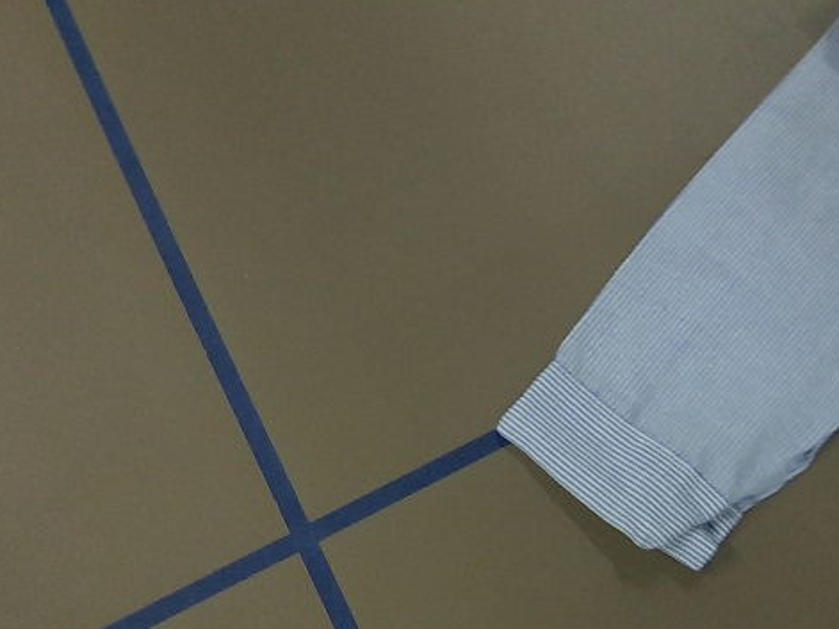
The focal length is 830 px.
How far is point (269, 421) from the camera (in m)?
0.396
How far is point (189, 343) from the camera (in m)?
0.403
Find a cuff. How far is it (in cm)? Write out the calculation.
Location: (636, 483)
Endpoints: (522, 395), (716, 546)
Span in the image = √((716 - 522)² + (546 - 395)²) = 246 px
Real span ≈ 11.3 cm
Depth = focal length · real span / span in the image = 830 · 11.3 / 246 = 38.1 cm
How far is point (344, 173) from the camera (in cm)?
41.9
